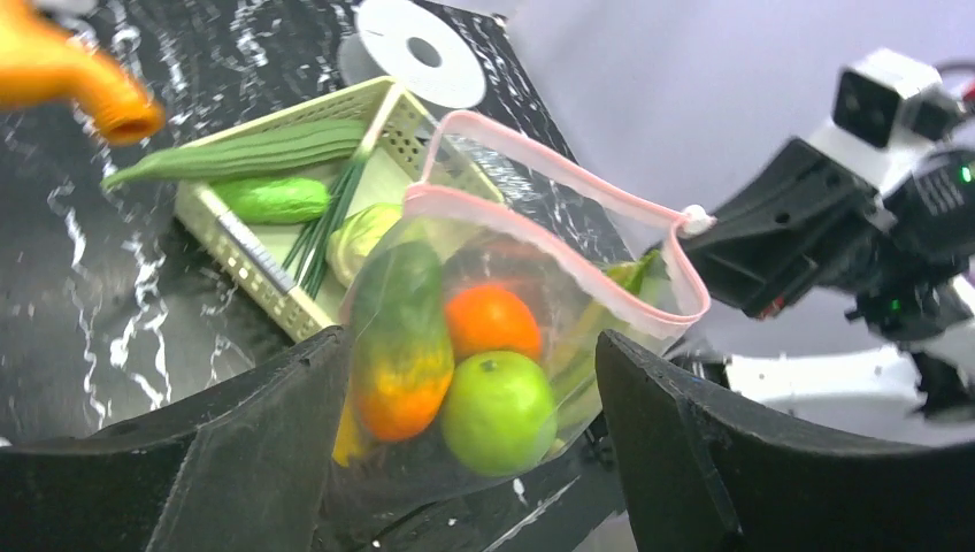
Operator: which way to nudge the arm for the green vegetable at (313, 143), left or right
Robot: Left.
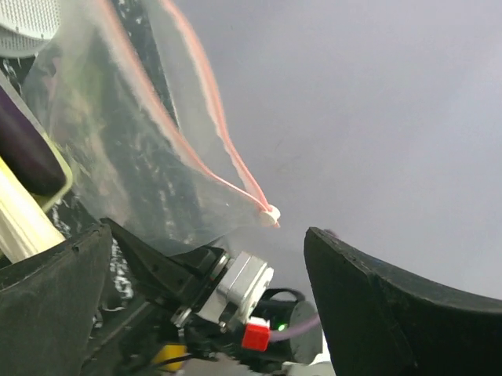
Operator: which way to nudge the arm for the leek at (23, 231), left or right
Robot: Left.
